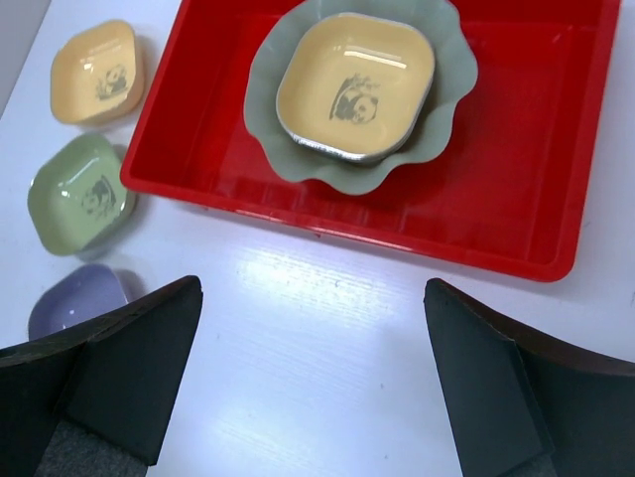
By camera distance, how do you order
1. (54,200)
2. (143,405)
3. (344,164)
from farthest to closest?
1. (54,200)
2. (344,164)
3. (143,405)

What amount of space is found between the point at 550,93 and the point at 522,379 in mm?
394

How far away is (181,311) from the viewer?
0.129m

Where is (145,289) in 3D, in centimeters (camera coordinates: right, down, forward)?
(-21.9, 6.5, 46.9)

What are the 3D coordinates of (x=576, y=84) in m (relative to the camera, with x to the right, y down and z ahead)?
(0.215, -0.129, 0.330)

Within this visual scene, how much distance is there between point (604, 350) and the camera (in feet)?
1.078

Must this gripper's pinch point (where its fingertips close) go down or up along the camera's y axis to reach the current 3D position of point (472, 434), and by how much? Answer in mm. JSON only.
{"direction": "down", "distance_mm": 32}

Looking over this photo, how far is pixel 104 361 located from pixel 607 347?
38.4cm

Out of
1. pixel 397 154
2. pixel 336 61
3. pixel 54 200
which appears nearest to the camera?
pixel 397 154

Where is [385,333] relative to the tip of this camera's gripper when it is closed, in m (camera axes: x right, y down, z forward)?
(0.064, 0.076, 0.232)

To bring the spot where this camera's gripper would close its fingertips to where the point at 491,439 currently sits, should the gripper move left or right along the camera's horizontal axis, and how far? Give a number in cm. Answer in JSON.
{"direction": "right", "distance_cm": 4.4}

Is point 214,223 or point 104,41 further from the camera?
point 104,41

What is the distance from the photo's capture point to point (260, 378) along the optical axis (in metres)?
0.407

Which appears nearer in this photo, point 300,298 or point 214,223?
point 300,298

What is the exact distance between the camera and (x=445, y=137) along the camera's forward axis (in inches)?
13.33

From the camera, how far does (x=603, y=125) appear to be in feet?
1.199

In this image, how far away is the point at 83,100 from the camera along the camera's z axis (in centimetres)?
55.7

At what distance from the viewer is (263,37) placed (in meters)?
0.495

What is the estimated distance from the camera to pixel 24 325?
50.9cm

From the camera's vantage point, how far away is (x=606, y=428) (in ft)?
0.181

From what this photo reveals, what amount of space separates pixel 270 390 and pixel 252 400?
23 mm

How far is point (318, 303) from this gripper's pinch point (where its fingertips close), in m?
0.262

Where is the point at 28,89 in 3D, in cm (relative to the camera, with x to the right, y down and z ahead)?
(-46.9, -22.9, 60.6)

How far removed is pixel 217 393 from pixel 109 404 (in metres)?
0.360

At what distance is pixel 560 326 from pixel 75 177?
0.604 metres

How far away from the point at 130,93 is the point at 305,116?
255mm

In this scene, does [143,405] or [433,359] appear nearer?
[143,405]
